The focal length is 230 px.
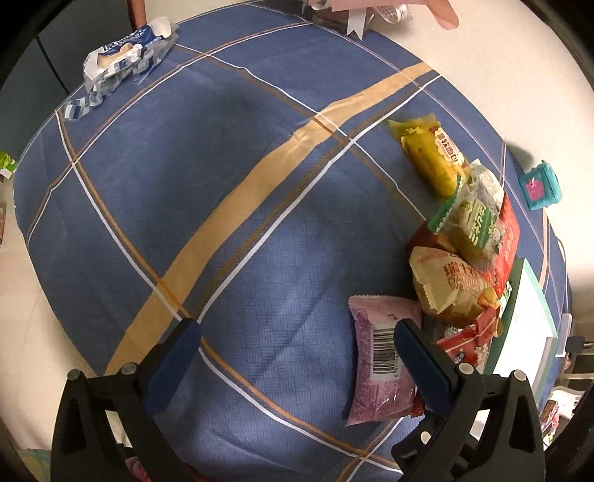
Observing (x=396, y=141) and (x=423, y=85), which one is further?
(x=423, y=85)

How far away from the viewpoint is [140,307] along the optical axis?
13.8 cm

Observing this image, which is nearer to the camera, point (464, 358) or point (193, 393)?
point (464, 358)

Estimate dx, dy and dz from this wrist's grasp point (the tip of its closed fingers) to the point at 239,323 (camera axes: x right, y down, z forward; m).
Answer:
(-0.038, 0.013, 0.019)

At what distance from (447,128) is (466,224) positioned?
0.706ft

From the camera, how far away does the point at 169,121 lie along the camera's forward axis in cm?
16.9

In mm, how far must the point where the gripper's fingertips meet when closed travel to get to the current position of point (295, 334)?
32

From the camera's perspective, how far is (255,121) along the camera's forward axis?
182 millimetres

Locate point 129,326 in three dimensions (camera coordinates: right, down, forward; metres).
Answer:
(-0.127, 0.055, 0.133)

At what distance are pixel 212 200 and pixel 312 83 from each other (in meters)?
0.178

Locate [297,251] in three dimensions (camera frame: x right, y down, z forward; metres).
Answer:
(0.002, -0.002, 0.166)

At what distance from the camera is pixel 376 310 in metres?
0.144

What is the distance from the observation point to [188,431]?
123 mm

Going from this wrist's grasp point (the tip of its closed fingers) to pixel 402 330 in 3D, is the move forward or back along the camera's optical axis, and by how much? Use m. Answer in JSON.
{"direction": "back", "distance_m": 0.035}

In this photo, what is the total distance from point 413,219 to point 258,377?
7.35 inches

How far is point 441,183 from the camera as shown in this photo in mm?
188

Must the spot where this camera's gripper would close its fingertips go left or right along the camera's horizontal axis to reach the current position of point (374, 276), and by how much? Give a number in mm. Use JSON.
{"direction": "right", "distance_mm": 62}

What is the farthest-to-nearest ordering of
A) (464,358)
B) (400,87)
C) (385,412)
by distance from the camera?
(400,87) > (385,412) > (464,358)

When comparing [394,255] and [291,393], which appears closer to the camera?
[291,393]

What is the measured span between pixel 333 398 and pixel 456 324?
0.349ft

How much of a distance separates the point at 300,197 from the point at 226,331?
0.373 ft

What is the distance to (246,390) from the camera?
14.0 cm

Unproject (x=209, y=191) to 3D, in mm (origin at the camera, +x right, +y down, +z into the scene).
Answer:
(-67, -48, 163)

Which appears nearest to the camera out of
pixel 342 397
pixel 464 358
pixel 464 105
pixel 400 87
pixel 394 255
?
pixel 464 358

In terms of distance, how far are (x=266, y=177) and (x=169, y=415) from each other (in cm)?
20.7

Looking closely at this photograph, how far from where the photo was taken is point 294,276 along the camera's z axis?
6.37 inches

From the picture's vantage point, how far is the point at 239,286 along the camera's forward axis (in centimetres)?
15.4
